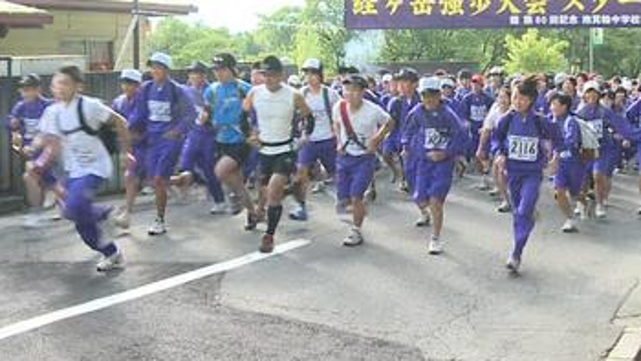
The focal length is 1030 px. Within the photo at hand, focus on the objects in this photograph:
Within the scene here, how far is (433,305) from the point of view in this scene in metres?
7.67

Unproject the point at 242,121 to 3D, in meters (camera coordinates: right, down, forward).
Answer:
(-0.86, -0.65, 11.37)

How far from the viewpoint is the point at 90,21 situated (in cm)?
1990

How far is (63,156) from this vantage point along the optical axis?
876 centimetres

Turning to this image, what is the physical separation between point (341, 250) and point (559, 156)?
2.56 m

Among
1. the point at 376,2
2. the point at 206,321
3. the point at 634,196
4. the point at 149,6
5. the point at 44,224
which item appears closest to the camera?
the point at 206,321

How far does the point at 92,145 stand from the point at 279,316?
8.27ft

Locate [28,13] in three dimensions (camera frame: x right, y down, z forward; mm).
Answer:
(-4442, -2531, 15431)

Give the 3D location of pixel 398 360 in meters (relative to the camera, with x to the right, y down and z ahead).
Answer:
(0.46, 1.07, 6.25)

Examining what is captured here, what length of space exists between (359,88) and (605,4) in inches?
589

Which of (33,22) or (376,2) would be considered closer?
(33,22)

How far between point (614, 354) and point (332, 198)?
8111 mm

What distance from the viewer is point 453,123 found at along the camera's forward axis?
9.97 m

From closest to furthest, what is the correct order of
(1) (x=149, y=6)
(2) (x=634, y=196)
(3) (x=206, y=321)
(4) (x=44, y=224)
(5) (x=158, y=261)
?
(3) (x=206, y=321)
(5) (x=158, y=261)
(4) (x=44, y=224)
(2) (x=634, y=196)
(1) (x=149, y=6)

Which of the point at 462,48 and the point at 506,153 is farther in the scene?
the point at 462,48

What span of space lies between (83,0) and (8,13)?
355cm

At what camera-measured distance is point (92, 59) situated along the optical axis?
66.3 feet

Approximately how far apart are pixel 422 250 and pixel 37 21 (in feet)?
27.8

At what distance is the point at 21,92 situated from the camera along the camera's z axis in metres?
12.3

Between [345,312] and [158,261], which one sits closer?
[345,312]

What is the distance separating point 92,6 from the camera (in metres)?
18.9

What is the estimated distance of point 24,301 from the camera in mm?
7779

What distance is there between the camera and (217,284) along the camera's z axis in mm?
8230
